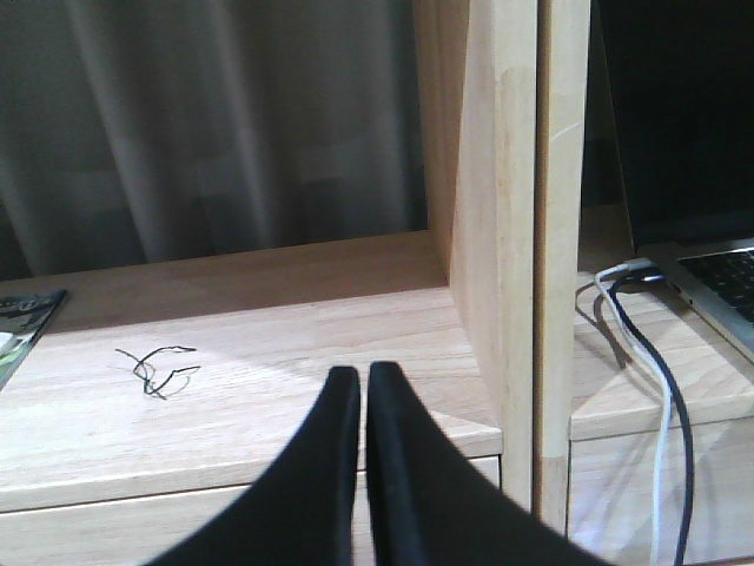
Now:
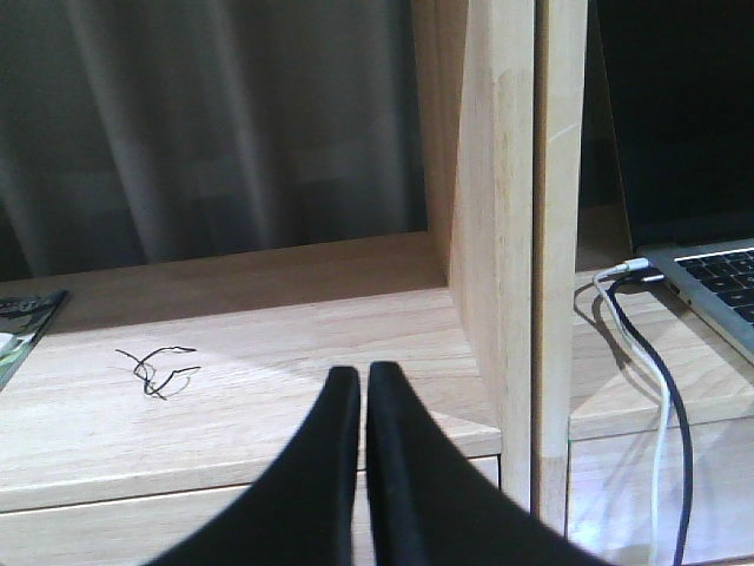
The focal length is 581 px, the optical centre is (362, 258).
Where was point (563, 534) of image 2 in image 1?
[564, 535]
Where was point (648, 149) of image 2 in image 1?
[649, 148]
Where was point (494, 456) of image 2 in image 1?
[494, 457]
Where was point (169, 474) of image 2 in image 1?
[168, 474]
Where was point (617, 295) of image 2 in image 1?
[619, 294]
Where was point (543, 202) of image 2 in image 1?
[545, 201]
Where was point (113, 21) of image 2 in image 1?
[113, 20]
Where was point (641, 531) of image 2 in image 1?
[642, 531]
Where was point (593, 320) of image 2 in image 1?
[594, 319]
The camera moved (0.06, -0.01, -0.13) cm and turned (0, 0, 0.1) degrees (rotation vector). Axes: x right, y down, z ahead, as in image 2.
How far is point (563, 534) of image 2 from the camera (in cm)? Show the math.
Same point in image 1: (564, 535)
Lens distortion: small
With the camera's turn undone = (564, 535) rotated by (0, 0, -0.1) degrees = (564, 535)
Parallax in x = 564 - 563 = 1 px, too small to triangulate
Depth by eye ≈ 38.5 cm
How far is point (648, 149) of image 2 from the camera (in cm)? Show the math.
Same point in image 1: (649, 148)
Lens distortion: small
With the camera's turn undone = (649, 148) rotated by (0, 0, -0.1) degrees = (649, 147)
Parallax in y = 147 - 149 = -2 px, too small to triangulate
Depth by eye ≈ 49.6 cm
